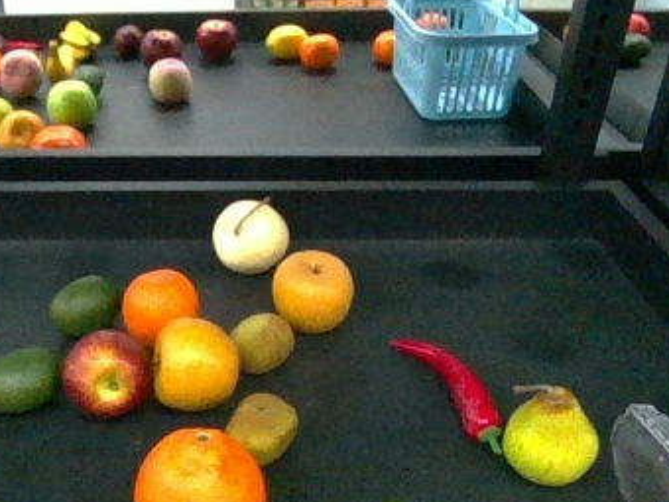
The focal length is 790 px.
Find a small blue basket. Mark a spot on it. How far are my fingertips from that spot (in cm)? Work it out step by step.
Where the fingertips would meet: pixel (286, 433), depth ≈ 10.0 cm
Small blue basket: pixel (453, 69), depth ≈ 134.6 cm
Ahead = object depth - fingertip depth = 134.6 - 10.0 = 124.6 cm
Right of the fingertips ≈ 38.6 cm
Down from the fingertips ≈ -34.6 cm
Distance = √(ahead² + right² + down²) = √(124.6² + 38.6² + (-34.6)²) = 135.0 cm
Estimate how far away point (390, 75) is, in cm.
158.8
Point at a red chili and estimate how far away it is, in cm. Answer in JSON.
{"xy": [471, 396], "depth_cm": 72.3}
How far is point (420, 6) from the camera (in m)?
1.59
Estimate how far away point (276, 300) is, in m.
0.85
